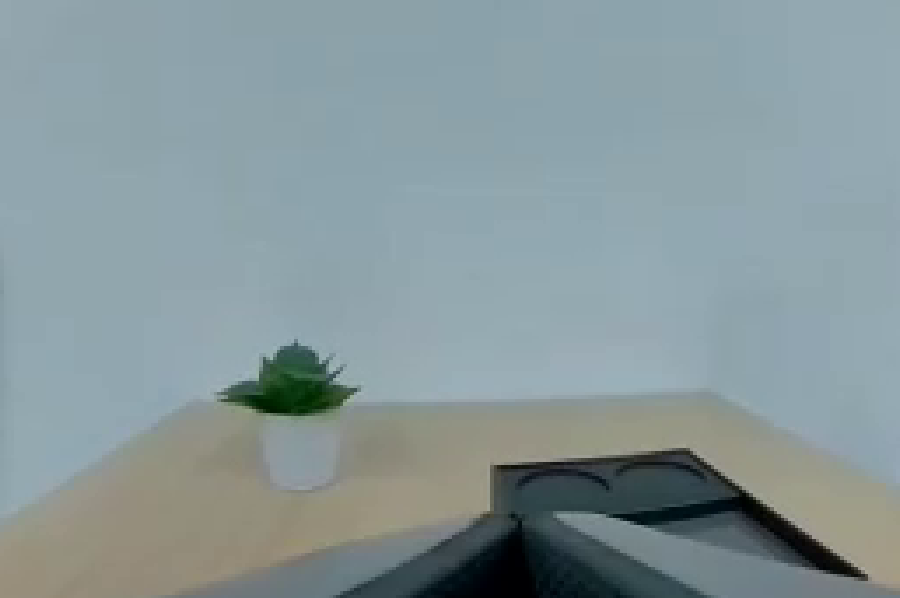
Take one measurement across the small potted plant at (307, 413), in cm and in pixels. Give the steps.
Real size ≈ 11.6 cm
Endpoints: (260, 441), (351, 388)
Apparent size = √((351 − 260)² + (441 − 388)²) = 105 px
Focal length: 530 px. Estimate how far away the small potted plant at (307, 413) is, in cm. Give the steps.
Distance = focal length × real size / apparent size = 530 × 11.6 / 105 = 58.6 cm
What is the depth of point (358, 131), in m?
0.904
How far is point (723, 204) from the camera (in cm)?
99.7
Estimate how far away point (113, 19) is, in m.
0.837
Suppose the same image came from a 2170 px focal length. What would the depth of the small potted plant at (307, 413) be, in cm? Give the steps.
Distance = focal length × real size / apparent size = 2170 × 11.6 / 105 = 239.7 cm
